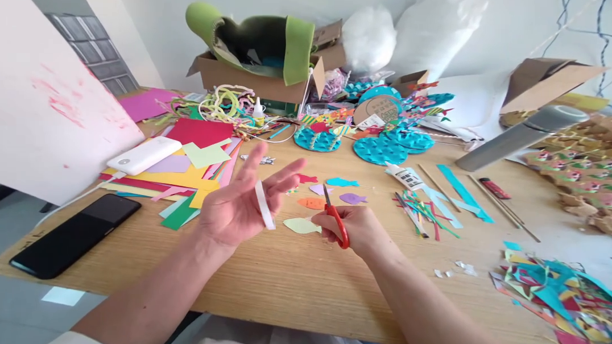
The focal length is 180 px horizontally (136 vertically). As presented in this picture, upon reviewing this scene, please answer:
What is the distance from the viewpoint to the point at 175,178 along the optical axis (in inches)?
13.53

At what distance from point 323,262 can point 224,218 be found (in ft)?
0.674

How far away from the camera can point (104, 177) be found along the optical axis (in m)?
0.304

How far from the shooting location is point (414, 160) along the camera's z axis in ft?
1.877

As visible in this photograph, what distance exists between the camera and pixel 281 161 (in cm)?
47.3

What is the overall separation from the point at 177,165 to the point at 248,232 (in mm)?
320

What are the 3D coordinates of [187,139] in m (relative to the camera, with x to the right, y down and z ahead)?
(-0.321, -0.119, 0.449)

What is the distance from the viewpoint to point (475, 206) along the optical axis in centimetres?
47.1

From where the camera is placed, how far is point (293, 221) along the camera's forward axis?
1.086ft

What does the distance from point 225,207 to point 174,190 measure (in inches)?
9.37

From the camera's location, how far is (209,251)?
17.0cm

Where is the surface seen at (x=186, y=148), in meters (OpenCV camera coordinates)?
(-0.307, -0.081, 0.423)

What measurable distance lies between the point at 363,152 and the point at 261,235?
40.5cm

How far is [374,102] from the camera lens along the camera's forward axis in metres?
0.658

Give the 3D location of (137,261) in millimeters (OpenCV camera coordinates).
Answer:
(-253, 179, 216)

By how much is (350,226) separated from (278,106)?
62.8 cm

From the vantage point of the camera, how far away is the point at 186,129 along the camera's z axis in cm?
46.8

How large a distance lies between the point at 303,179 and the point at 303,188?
0.034 meters

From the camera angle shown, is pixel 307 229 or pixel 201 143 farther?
pixel 201 143
